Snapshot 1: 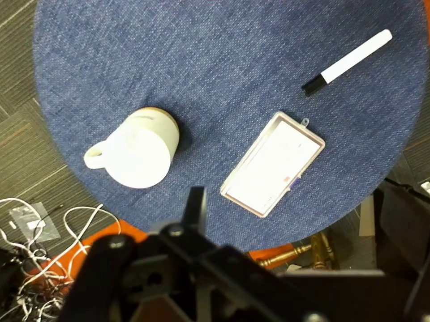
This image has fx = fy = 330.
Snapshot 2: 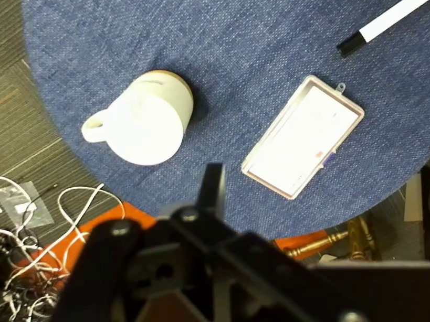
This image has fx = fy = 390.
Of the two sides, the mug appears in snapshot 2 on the left.
